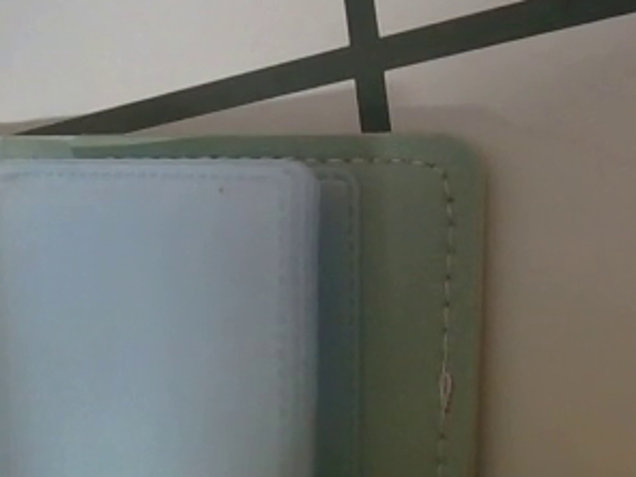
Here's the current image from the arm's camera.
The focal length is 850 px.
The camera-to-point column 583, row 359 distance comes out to 8.9cm.
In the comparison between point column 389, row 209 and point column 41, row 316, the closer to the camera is point column 389, row 209.
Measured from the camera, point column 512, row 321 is 9.3cm away.
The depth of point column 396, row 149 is 9.7cm.
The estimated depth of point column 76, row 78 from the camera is 12.4cm.
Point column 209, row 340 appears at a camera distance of 10.3cm.
